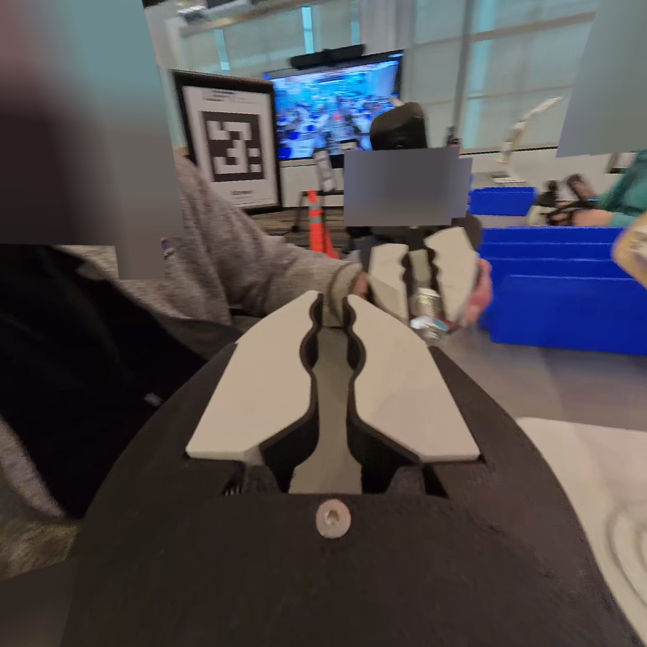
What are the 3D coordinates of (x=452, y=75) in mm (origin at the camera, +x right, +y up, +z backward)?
(1731, 3320, -3734)

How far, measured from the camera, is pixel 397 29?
359.7 centimetres

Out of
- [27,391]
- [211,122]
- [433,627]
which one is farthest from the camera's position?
[211,122]

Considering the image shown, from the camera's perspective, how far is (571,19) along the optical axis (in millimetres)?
3140

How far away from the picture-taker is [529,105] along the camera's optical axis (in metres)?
3.633

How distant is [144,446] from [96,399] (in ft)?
0.863

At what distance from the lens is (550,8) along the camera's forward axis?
3.151 metres

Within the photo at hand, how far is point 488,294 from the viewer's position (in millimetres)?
228

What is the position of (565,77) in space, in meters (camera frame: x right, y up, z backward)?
(2.984, 3.034, -3.389)

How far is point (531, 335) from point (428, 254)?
247 mm

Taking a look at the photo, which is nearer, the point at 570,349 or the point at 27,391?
the point at 27,391

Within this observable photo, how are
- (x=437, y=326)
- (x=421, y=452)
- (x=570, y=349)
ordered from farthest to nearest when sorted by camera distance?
(x=570, y=349) > (x=437, y=326) > (x=421, y=452)

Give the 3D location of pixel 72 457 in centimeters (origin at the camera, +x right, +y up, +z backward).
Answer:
(-20.7, -11.0, -25.4)

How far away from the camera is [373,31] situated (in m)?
3.573

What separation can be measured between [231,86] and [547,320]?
0.811 meters

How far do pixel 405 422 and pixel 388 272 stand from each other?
143 millimetres

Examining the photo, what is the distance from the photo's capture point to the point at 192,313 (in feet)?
1.210

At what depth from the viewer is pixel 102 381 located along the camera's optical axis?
27.5 cm

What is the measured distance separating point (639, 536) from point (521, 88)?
5.213 meters

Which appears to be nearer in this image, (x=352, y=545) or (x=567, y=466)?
(x=352, y=545)

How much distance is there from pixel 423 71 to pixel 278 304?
496.6 centimetres

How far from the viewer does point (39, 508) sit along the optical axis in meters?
0.217
